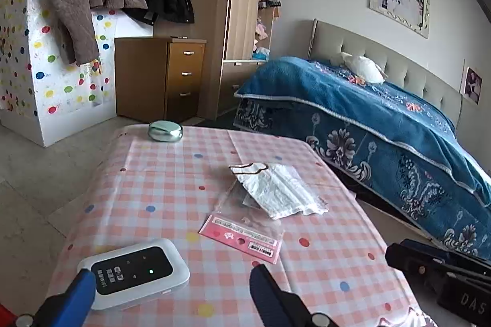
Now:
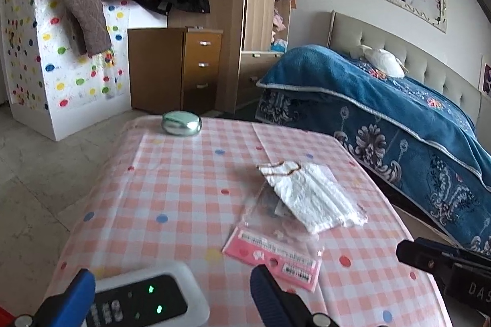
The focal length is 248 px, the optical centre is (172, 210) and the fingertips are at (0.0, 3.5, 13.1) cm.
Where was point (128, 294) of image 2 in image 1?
[127, 262]
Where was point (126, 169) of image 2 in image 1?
[119, 170]
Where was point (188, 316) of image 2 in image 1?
[173, 276]
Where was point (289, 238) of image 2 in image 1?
[254, 223]
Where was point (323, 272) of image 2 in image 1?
[284, 249]
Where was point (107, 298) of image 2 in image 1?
[110, 265]
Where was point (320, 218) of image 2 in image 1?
[281, 207]
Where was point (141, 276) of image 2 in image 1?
[136, 248]
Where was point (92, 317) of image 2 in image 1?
[100, 279]
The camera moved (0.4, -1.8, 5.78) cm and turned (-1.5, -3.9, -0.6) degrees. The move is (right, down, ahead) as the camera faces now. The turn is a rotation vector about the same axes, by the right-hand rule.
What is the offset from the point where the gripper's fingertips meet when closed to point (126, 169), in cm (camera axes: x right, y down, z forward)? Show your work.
Match in image 1: (119, 170)
Lens distortion: too large to triangulate
Estimated depth ≈ 31.1 cm
Right of the camera = (x - centre x) · depth / focal length = (126 - 172) · 31.1 / 248 = -5.8 cm
Down from the camera = (y - centre y) · depth / focal length = (169 - 210) · 31.1 / 248 = -5.1 cm
Offset = (right, down, depth) - fingertips = (-5.8, -5.1, 31.1) - (0.0, 3.5, 13.1) = (-5.8, -8.6, 18.0) cm
Between the fingers? no
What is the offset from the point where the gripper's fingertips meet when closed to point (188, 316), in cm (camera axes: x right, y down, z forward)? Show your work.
Match in image 1: (173, 276)
Lens distortion: too large to triangulate
Estimated depth ≈ 15.3 cm
Right of the camera ≈ 1.1 cm
Down from the camera ≈ 7.0 cm
Offset = (right, down, depth) - fingertips = (1.1, 7.0, 15.3) - (0.0, 3.5, 13.1) = (1.1, 3.5, 2.2) cm
Between the fingers? no
